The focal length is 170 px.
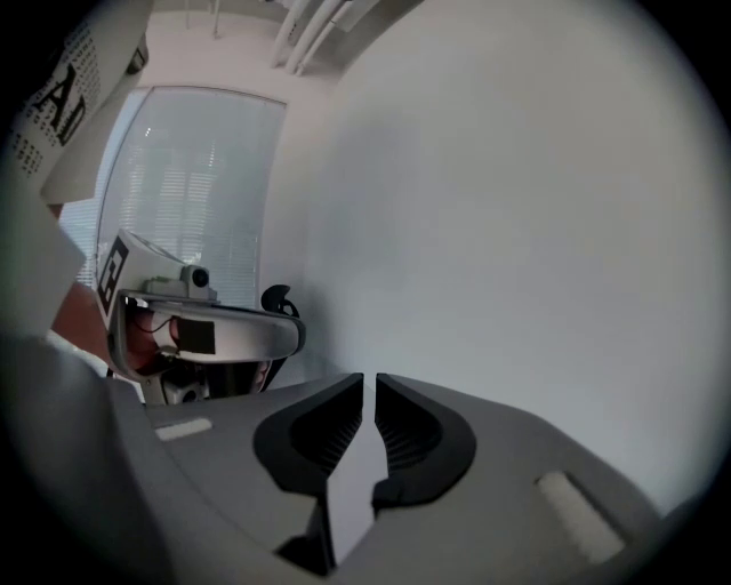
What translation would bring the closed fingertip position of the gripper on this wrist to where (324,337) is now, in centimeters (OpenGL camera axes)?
(-20.8, -19.7, -75.2)

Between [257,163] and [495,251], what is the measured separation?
1375 millimetres

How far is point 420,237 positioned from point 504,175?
22.5 centimetres

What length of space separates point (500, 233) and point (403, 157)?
363mm

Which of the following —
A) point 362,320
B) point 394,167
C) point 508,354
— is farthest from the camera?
point 362,320

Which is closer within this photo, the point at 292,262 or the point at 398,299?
the point at 398,299

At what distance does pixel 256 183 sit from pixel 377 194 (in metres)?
0.93

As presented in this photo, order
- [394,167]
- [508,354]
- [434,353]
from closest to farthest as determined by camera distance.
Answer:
[508,354], [434,353], [394,167]

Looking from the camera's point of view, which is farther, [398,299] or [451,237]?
[398,299]

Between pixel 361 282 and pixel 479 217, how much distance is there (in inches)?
16.25

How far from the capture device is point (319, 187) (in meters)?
0.93

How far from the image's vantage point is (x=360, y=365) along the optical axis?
0.61 m

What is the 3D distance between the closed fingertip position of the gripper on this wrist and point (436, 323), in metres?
0.31

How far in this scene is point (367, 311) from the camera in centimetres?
58.3

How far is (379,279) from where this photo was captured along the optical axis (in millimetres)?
528

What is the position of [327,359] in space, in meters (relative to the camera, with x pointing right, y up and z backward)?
(-0.204, -0.365, -0.848)

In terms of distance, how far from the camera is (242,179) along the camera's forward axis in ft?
2.81

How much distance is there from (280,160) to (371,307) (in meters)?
1.21

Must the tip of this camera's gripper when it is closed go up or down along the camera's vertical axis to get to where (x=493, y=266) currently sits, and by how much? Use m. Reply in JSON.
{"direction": "up", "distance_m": 0.094}

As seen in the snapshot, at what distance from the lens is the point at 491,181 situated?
25.7 cm

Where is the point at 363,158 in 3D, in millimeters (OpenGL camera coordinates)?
(-11, 519, -587)

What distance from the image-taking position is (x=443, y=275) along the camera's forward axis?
358 millimetres

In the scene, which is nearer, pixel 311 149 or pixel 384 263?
pixel 384 263

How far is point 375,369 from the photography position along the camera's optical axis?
1.793 ft

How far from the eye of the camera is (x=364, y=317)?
593mm

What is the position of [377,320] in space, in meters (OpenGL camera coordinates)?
(0.034, -0.099, -0.538)

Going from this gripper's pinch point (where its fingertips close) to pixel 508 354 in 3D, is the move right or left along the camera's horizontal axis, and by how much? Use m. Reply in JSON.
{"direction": "right", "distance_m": 0.261}
